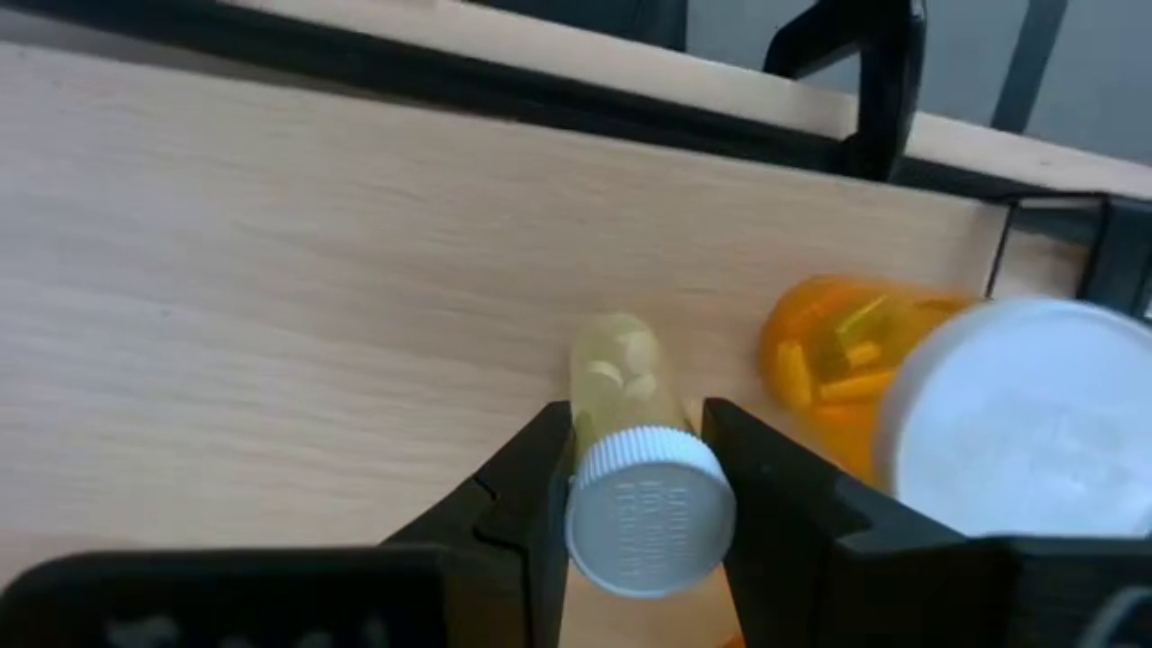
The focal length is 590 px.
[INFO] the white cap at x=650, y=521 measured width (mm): 22
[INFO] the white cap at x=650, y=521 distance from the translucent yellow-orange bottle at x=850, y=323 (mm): 81
